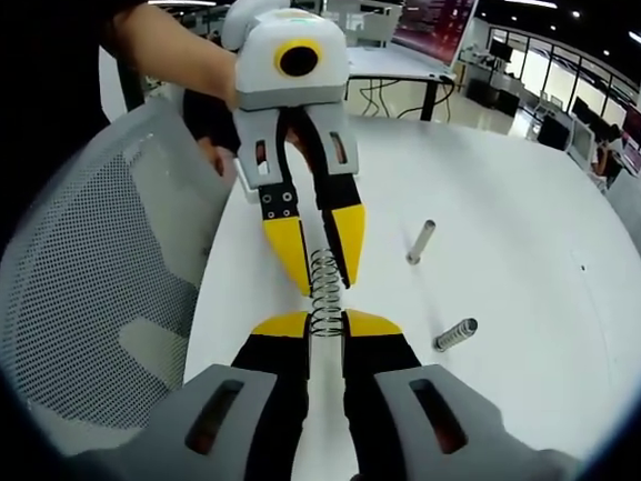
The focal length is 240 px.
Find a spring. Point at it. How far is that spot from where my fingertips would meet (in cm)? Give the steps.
Where the fingertips would meet: pixel (325, 318), depth ≈ 12.5 cm
Spring: pixel (327, 324), depth ≈ 11.9 cm
Forward = object depth - fingertip depth = 11.9 - 12.5 = -0.6 cm
Right of the fingertips ≈ 0.1 cm
Down from the fingertips ≈ 0.1 cm
Straight-line distance = √(forward² + right² + down²) = √((-0.6)² + 0.1² + 0.1²) = 0.6 cm
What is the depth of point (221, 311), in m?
0.197
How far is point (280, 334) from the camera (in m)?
0.085
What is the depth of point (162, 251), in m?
0.207
